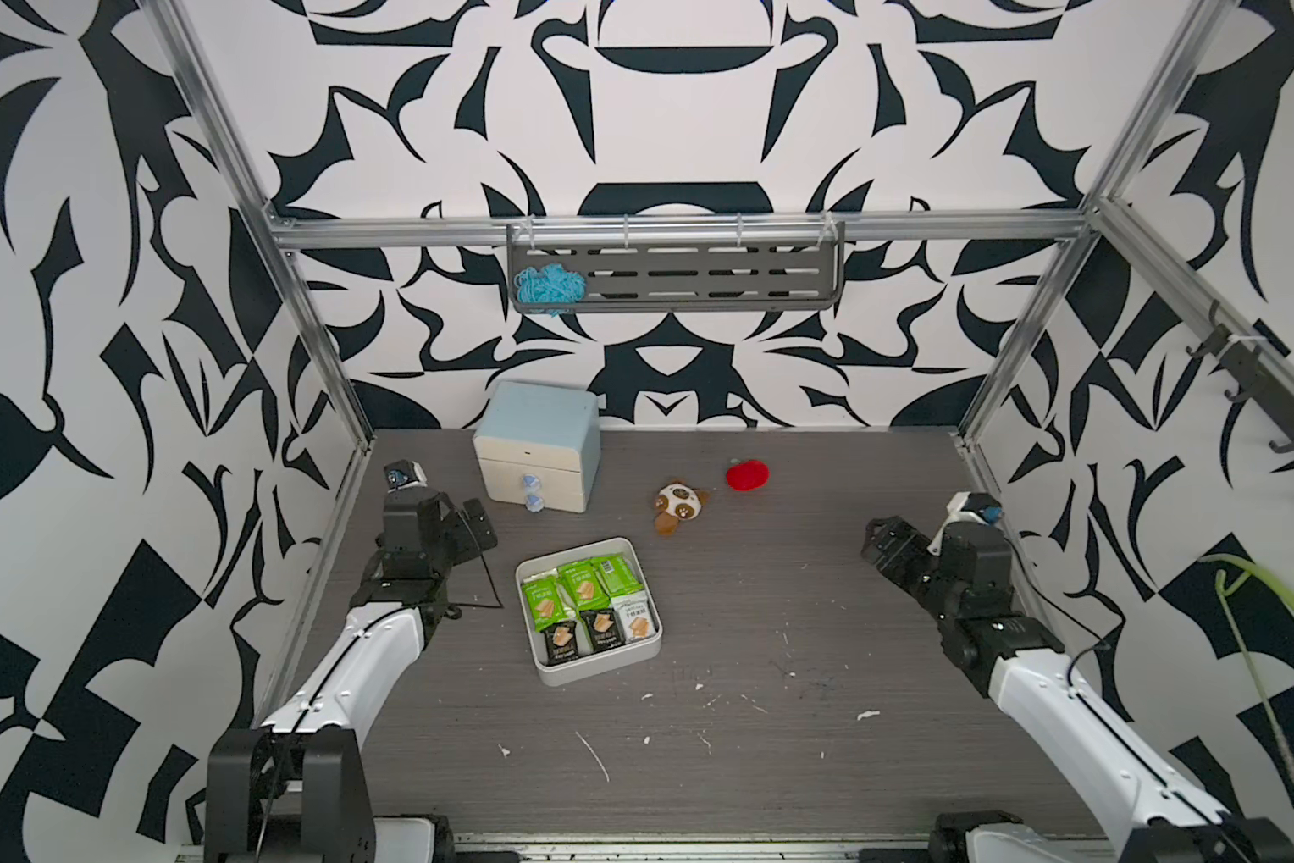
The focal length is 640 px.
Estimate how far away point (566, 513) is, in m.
1.091
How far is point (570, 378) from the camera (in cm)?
116.5
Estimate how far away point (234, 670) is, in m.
0.906
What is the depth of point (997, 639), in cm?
59.4
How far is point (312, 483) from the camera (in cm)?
111.8
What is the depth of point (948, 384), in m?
1.189
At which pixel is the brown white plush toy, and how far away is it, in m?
(677, 500), 1.080 m
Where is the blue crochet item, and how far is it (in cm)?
(556, 289), 92.0 cm
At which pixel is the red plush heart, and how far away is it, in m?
(745, 476), 1.141 m
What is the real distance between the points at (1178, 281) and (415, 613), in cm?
94.6
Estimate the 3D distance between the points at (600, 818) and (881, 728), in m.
0.396
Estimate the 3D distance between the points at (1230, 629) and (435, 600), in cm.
85.9
